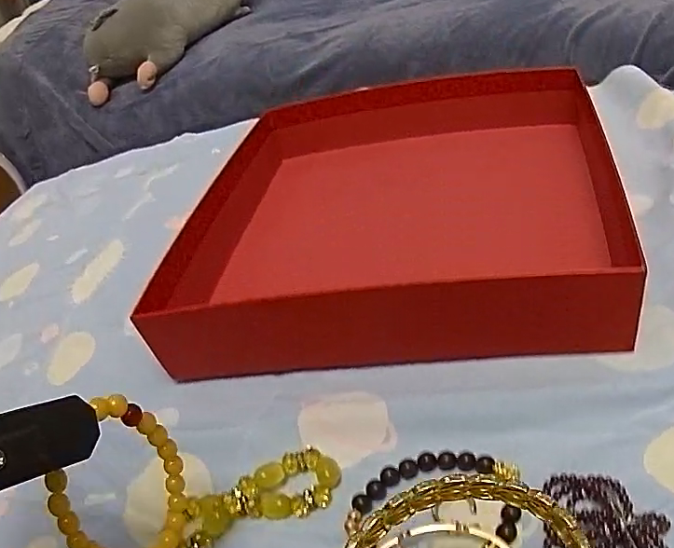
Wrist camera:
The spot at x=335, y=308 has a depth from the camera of 250 mm.
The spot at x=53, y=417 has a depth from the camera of 143 mm.
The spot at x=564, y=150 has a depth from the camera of 376 mm.
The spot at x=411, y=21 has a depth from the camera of 915 mm.
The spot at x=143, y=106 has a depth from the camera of 1100 mm.
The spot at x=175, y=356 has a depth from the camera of 292 mm.
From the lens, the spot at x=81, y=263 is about 466 mm away.
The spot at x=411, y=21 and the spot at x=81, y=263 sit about 689 mm from each other.
